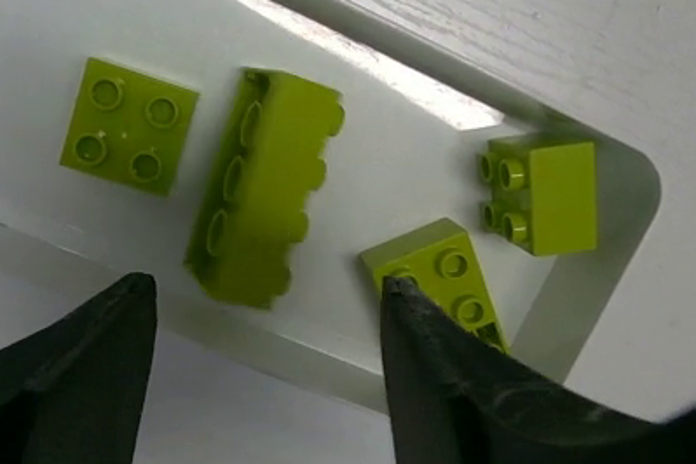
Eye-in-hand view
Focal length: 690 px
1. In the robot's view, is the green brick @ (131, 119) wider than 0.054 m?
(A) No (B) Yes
(A) No
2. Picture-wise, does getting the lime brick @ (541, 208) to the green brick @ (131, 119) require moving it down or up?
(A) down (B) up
(B) up
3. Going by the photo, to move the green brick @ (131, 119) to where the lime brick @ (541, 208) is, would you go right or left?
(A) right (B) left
(A) right
